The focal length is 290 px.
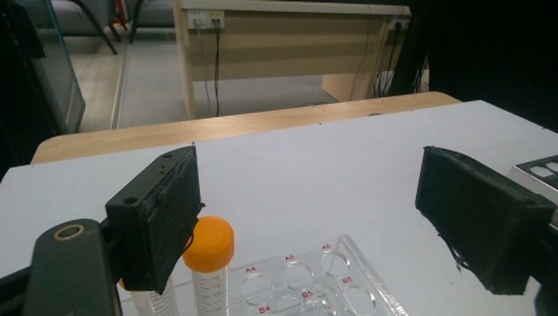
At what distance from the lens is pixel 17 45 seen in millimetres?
1014

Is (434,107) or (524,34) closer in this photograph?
(434,107)

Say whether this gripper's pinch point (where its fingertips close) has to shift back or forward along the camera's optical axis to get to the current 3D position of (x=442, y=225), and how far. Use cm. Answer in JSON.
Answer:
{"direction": "back", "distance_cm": 2.5}

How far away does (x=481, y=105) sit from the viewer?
1.915 ft

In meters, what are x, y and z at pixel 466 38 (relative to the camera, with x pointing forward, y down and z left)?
(1.220, -0.513, -0.810)

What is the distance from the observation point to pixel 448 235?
8.6 cm

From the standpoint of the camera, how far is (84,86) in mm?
2237

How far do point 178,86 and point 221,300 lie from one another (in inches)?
96.48

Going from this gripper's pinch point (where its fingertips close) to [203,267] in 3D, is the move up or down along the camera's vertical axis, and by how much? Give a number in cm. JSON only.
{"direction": "down", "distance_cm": 3.6}

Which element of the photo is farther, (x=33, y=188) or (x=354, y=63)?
(x=354, y=63)

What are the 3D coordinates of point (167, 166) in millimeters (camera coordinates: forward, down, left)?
(81, 2, 31)

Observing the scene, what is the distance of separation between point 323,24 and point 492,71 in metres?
0.846

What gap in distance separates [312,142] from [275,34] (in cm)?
127.1

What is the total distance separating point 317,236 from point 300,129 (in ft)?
0.683

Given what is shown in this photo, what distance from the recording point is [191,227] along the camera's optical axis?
0.091m

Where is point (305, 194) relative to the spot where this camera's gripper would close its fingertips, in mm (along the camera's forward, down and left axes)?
(207, 33, -21)

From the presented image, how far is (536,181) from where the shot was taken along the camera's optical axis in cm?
25.0

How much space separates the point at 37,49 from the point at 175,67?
1.722 metres

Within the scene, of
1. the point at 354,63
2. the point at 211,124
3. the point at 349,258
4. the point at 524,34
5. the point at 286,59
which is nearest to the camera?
the point at 349,258

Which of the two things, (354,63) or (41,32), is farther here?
(354,63)

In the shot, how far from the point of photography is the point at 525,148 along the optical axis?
44.7 centimetres

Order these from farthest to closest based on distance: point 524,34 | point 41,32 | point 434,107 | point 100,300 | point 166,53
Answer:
point 166,53
point 41,32
point 524,34
point 434,107
point 100,300

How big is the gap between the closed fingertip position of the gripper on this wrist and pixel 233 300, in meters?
0.079

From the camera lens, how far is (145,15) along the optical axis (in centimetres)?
329.0

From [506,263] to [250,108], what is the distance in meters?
2.025

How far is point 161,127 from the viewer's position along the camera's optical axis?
454 mm

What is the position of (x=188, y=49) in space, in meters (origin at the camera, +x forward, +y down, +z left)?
(1.425, -0.543, 0.449)
